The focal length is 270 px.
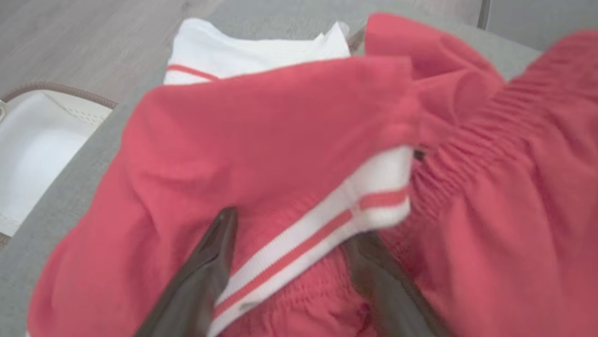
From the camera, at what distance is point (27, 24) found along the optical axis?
72.7cm

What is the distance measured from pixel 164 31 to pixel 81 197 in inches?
29.74

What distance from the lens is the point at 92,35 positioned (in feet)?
2.369

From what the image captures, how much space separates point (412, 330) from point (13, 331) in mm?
180

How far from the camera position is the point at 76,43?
2.320 feet

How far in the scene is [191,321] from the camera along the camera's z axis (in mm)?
61

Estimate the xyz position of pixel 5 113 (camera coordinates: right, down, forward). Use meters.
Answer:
(-0.479, -0.093, 0.405)

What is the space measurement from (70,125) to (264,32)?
1.493ft

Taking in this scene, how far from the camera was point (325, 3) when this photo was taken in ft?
0.769

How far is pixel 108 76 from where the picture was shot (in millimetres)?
667

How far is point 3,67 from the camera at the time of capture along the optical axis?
0.657m

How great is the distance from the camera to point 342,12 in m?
0.230

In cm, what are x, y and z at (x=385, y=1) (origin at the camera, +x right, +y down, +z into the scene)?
(7.5, -14.6, 24.6)

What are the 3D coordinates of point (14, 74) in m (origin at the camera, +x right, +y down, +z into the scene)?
(-0.739, -0.248, 0.650)

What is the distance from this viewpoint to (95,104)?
1.433ft

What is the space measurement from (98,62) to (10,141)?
14.24 inches
